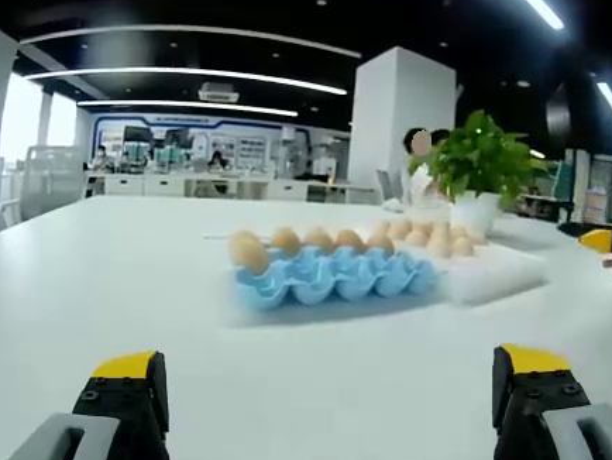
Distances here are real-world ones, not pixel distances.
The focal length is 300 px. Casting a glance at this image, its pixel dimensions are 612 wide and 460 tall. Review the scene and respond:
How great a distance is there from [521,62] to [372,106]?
2261mm

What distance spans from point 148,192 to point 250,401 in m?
2.706

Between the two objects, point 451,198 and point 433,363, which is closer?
point 433,363

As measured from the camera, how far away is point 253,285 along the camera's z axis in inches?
10.98

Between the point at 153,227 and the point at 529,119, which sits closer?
the point at 153,227

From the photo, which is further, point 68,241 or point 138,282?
point 68,241

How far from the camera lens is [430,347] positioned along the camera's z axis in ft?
0.751

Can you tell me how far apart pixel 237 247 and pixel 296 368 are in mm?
162

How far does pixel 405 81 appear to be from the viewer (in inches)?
127.22

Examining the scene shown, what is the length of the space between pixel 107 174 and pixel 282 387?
284.1 centimetres

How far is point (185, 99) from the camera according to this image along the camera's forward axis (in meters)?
5.201

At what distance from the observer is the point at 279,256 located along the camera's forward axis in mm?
350

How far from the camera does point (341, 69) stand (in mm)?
4377

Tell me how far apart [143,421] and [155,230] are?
1.727 feet

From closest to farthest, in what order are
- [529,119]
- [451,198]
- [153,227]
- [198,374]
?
[198,374] < [153,227] < [451,198] < [529,119]

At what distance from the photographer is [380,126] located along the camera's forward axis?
3522mm

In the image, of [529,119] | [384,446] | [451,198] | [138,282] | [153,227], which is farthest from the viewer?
[529,119]

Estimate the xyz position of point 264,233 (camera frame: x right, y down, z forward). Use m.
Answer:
(-0.086, 0.008, 0.619)

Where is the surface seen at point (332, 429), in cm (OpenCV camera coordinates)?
(1.3, 11.3, 14.1)

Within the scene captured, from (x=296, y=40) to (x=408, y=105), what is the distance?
1.729 m

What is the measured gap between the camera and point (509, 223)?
3.573ft

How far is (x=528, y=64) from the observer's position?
2.726 meters

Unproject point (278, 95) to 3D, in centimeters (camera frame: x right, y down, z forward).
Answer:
(-54.4, -251.7, 521.5)
